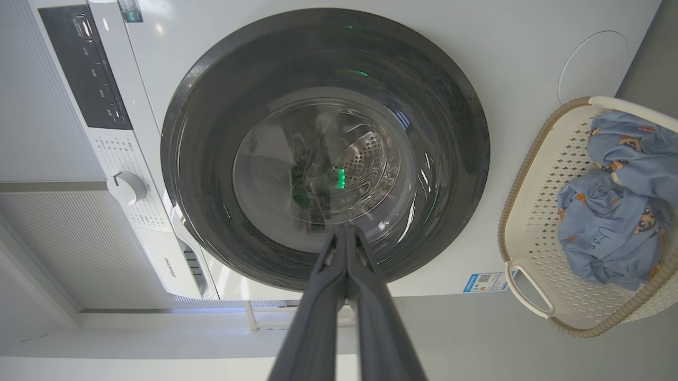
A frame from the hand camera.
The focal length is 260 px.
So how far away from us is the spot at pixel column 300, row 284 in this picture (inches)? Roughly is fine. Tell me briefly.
20 in, roughly.
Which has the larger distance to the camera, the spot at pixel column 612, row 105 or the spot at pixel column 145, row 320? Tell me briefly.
The spot at pixel column 145, row 320, by depth.
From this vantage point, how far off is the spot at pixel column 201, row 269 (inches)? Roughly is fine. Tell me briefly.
21 in from the camera.
